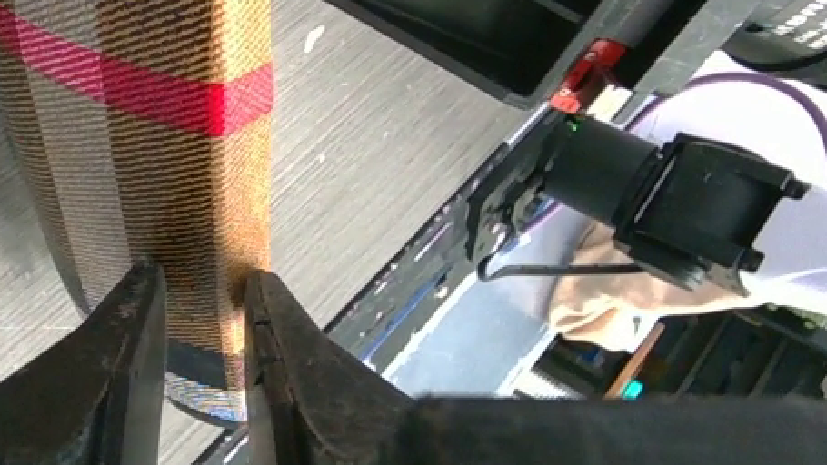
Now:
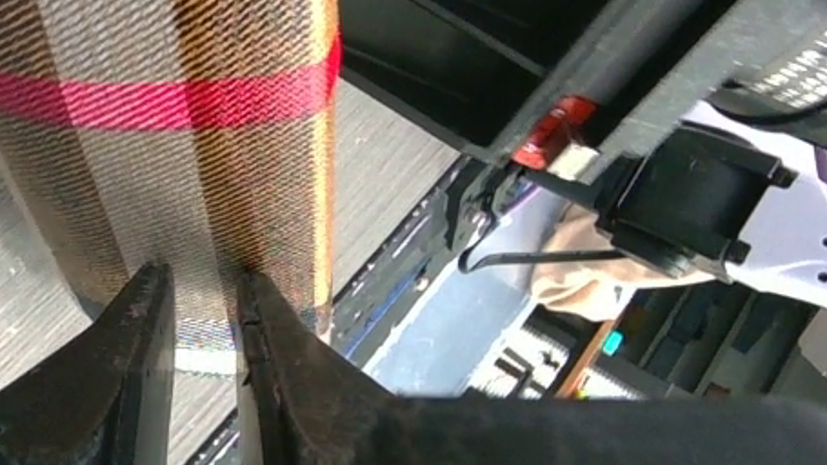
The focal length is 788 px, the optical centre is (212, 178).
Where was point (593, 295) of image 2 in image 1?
[611, 323]
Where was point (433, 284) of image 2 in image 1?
[453, 293]
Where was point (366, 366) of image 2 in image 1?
[385, 371]
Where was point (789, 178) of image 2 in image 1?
[801, 190]
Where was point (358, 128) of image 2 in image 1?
[387, 121]
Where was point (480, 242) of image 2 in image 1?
[499, 253]
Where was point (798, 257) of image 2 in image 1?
[811, 264]
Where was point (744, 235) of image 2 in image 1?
[758, 244]
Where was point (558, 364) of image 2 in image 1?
hidden
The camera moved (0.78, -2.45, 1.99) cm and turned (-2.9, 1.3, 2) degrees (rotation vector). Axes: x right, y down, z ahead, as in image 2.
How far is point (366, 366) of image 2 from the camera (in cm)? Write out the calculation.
Same point in image 1: (385, 371)
Lens distortion: small
Corrected for the turn = (385, 371) rotated by (2.9, -1.3, -2) degrees = (370, 323)
Shift in y = 323 − 366 = -43 px
Pixels from centre = 323 − 178 = 145 px
Depth = (focal length × move down − pixels from centre × move ahead) ÷ shift = (788 × (-2.45) − 145 × 1.99) ÷ (-43) = (-1930.6 − 288.55) ÷ (-43) = -2219.15 ÷ (-43) = 51.6 cm
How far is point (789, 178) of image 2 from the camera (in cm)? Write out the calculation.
Same point in image 1: (801, 190)
Lens distortion: too large to triangulate
Depth ≈ 41.9 cm
